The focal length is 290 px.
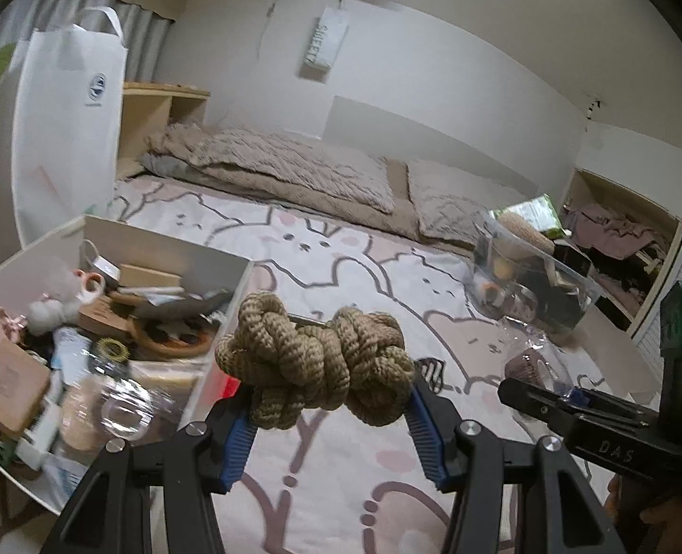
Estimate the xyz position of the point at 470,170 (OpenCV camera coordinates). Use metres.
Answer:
(0.631, -0.527, 1.252)

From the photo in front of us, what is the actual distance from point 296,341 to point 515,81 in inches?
64.25

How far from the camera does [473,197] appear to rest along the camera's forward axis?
1.020 meters

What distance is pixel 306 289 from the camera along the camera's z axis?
51.0 cm

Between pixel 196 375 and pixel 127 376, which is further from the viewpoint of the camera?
pixel 196 375

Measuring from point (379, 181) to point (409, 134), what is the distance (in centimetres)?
40.3

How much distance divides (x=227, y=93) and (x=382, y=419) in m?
1.401

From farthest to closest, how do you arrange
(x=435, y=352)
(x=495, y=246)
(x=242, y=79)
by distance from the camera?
(x=242, y=79)
(x=495, y=246)
(x=435, y=352)

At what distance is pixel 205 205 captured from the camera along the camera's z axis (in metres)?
0.668

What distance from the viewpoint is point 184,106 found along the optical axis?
1.019m

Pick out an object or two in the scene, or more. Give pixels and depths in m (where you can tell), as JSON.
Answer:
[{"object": "blanket", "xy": [286, 163], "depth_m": 0.849}, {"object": "white box", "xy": [218, 333]}, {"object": "clear plastic bin", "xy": [532, 281]}, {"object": "white paper bag", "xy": [60, 130]}]

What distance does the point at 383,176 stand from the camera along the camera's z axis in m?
1.053

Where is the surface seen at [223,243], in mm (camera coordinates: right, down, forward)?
(-237, -70, 549)

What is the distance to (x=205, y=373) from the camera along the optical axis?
0.542 ft

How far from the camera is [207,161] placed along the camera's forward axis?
76.5 cm

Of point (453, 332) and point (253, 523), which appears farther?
point (453, 332)

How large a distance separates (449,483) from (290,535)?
0.201m

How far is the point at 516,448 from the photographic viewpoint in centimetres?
6.4
